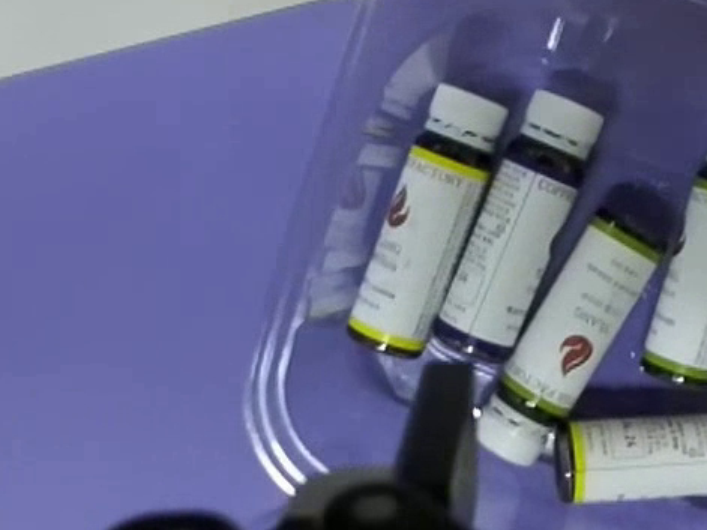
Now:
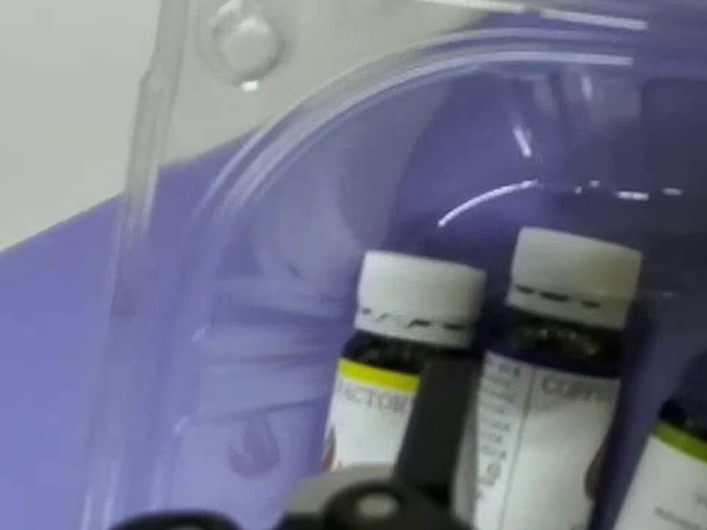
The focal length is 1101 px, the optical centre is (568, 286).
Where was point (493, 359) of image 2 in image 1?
[508, 164]
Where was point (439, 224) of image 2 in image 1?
[483, 72]
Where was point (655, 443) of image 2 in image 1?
[593, 228]
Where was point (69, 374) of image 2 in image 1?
[222, 124]
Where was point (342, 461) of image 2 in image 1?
[411, 207]
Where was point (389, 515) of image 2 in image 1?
on the gripper
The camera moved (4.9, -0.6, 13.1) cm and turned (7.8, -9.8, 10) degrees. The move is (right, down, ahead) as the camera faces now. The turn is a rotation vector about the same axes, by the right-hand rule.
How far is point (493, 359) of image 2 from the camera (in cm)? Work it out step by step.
Match in image 1: (508, 164)
Lens distortion: small
Without the rotation = (508, 164) rotated by (-7.8, 9.8, -10) degrees = (689, 310)
Disparity in x = 689 - 493 = 196 px
Pixels from centre = 689 - 568 = 121 px
Depth = (focal length * move right - pixels from centre * move ahead) / disparity = (1101 * 4.9 - 121 * 13.1) / 196 = (5394.9 - 1585.1) / 196 = 3809.8 / 196 = 19.4 cm
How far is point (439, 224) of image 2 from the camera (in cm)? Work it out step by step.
Match in image 1: (483, 72)
Lens distortion: small
Without the rotation = (483, 72) rotated by (-7.8, 9.8, -10) degrees = (649, 225)
Disparity in x = 649 - 439 = 210 px
Pixels from centre = 649 - 568 = 81 px
Depth = (focal length * move right - pixels from centre * move ahead) / disparity = (1101 * 4.9 - 81 * 13.1) / 210 = (5394.9 - 1061.1) / 210 = 4333.8 / 210 = 20.6 cm
